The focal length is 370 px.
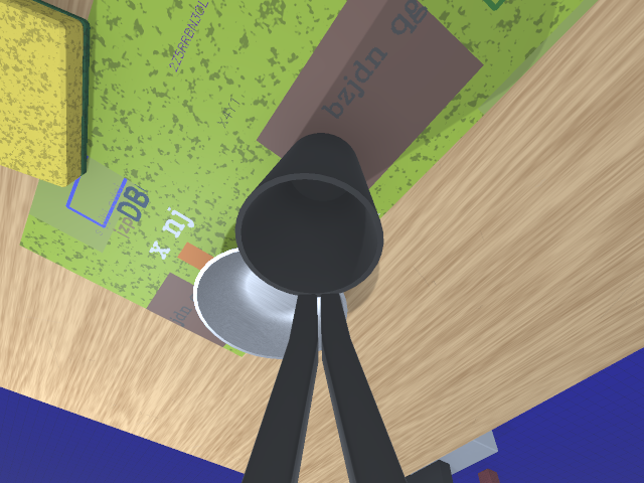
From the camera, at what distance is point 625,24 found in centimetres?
20.2

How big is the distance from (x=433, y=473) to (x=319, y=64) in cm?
182.8

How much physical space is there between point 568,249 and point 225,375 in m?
0.351

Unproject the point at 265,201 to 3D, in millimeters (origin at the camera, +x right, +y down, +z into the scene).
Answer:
(-33, -23, 216)

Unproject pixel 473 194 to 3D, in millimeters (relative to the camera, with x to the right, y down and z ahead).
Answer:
(109, -34, 265)

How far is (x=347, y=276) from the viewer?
0.205 m

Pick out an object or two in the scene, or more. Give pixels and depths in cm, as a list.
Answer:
- bowl (247, 307): 33.6 cm
- cup (312, 220): 25.2 cm
- sponge (43, 91): 21.8 cm

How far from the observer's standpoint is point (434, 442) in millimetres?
453

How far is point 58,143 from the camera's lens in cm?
23.6

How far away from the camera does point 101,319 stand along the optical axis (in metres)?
0.370

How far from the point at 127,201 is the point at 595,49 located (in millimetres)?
326

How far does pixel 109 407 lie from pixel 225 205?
0.353 m

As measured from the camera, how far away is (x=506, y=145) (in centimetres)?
24.4

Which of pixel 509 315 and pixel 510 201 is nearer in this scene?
pixel 510 201

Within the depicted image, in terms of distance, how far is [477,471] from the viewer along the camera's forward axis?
208.0 centimetres

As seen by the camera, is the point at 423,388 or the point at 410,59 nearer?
the point at 410,59

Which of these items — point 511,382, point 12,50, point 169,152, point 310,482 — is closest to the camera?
point 12,50

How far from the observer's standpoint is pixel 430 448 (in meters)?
0.462
